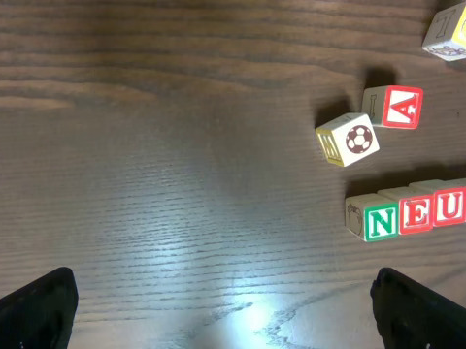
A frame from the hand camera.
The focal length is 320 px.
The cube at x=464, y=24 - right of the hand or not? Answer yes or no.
Yes
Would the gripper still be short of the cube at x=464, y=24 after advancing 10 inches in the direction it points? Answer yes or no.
No
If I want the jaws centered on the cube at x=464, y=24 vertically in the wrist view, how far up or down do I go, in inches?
Up 2.8 inches
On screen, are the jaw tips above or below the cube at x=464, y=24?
Below
